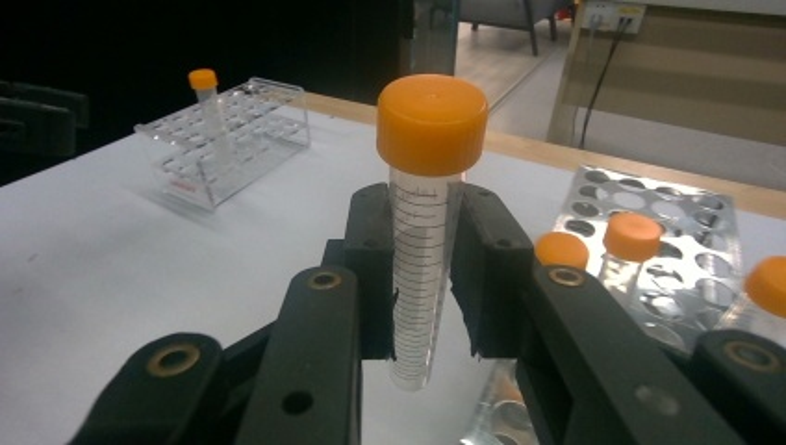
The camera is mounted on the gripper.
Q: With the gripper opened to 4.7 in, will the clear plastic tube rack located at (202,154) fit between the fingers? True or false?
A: True.
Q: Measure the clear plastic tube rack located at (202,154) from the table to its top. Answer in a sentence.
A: I'd say 3.3 in.
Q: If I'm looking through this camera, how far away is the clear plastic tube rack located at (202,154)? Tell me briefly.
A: Approximately 14.6 in.
